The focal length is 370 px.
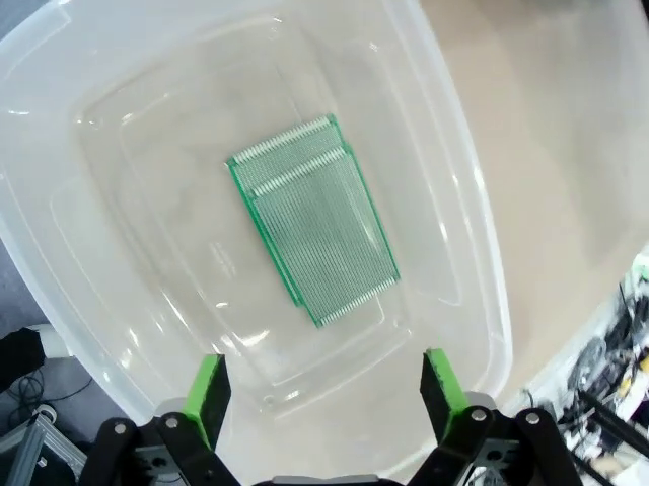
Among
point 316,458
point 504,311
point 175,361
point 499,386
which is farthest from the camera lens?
point 316,458

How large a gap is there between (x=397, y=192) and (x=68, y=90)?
23.9 cm

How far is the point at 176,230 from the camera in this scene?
9.05 inches

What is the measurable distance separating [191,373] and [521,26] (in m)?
0.433

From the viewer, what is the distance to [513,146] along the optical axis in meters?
0.306

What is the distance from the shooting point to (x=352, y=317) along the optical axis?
11.49 inches

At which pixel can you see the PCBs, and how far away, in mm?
(312, 217), 255 mm

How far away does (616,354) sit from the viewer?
2.589 feet

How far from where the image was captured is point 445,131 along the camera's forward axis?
0.563 ft

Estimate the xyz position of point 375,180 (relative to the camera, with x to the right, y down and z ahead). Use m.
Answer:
(0.036, -0.048, 0.263)

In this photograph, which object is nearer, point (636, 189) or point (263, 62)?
point (263, 62)

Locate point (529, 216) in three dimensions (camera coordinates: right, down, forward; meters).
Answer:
(0.210, -0.032, 0.336)

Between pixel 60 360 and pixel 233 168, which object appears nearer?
pixel 233 168

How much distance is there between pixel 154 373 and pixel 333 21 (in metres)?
0.279

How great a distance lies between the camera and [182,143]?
216mm

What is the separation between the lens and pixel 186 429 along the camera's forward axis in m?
0.093

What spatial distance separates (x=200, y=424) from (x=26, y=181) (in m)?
0.207

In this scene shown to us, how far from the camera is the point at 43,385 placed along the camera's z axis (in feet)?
3.374
